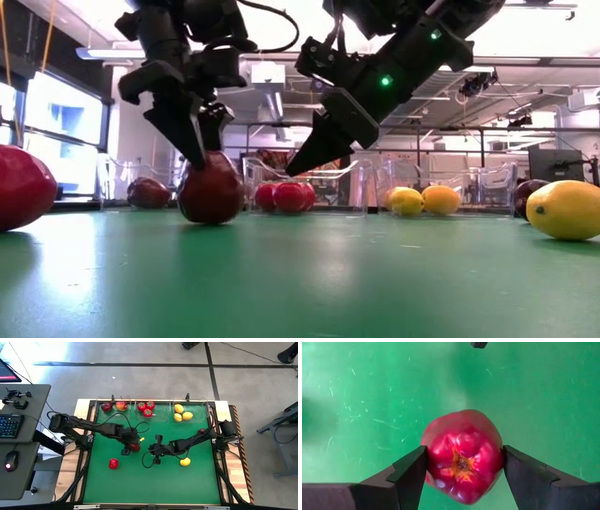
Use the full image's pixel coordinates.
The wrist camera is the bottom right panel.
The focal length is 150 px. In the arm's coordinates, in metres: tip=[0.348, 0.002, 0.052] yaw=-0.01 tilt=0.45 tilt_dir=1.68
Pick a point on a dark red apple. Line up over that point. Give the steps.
Dark red apple: at (462, 456)
Going straight down, the gripper lands at: (465, 453)
Offset right in the image ~ -0.002 m
Offset up in the image ~ 0.000 m
Image right, in the arm's axes = (cos(yaw), sin(yaw)) = (cos(-0.01), sin(-0.01)) = (1.000, -0.010)
Image up, in the arm's axes = (-sin(yaw), cos(yaw)) = (0.010, 1.000)
Move = offset right * image right + offset up * image up = -0.002 * (1.000, -0.010) + 0.000 * (0.010, 1.000) = (-0.002, 0.000) m
New position = tip + move = (0.348, 0.002) + (-0.002, 0.000) = (0.346, 0.002) m
Length of the move = sqrt((-0.002)**2 + 0.000**2) = 0.002 m
Lined up before the move (within 0.02 m)? 0.002 < 0.02, so yes
